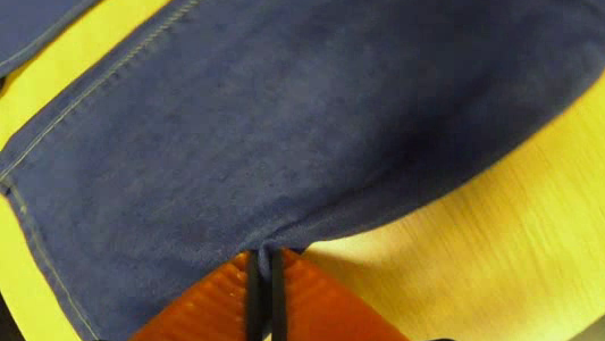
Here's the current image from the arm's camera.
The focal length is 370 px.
viewer distance to the surface at (569, 38) - 0.129 metres
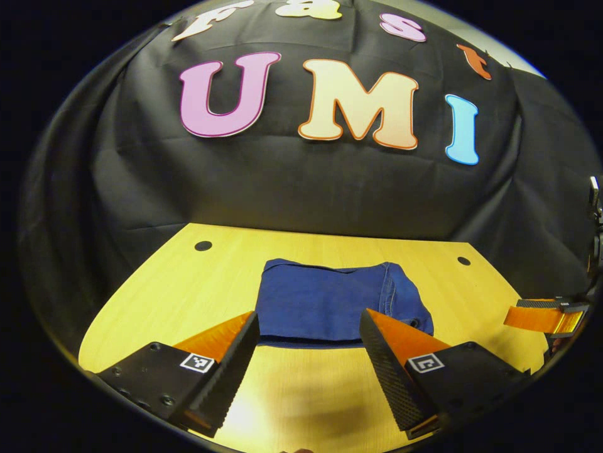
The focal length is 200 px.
viewer distance to the surface at (373, 180) - 0.500 metres
